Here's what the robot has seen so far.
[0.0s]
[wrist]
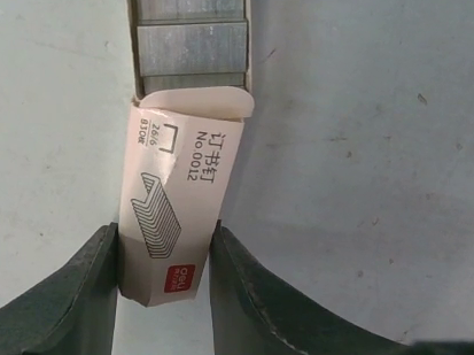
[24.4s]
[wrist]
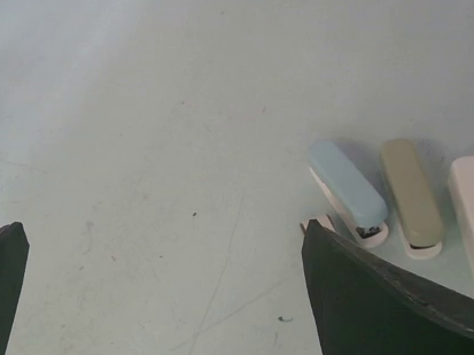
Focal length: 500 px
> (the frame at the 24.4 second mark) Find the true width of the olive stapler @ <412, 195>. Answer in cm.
Probably around 3.1 cm.
